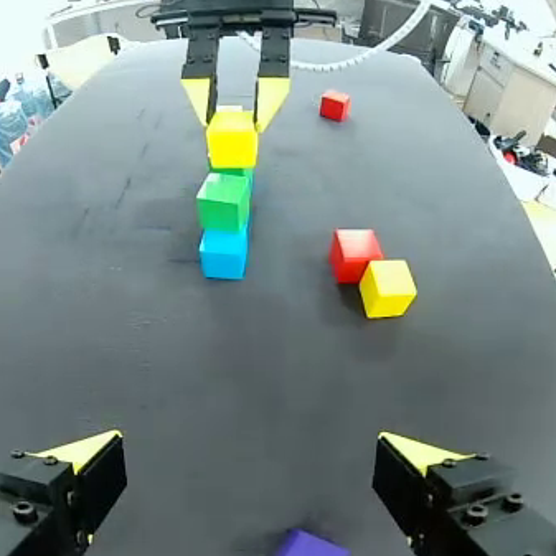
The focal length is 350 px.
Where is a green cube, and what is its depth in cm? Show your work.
Pixel: (223, 200)
Edge pixels: (196, 200), (247, 204)
Size in the image = sqrt((247 - 196)**2 + (204 - 200)**2) = 51 px
Real size ~ 3.5 cm
Distance from the camera = focal length * real size / size in the image = 350 * 3.5 / 51 = 24.0 cm
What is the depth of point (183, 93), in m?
0.438
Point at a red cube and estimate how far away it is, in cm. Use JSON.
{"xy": [355, 246], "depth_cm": 24.1}
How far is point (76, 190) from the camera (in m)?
0.326
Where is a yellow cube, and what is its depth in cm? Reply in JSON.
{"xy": [388, 287], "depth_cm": 22.2}
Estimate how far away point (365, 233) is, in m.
0.248
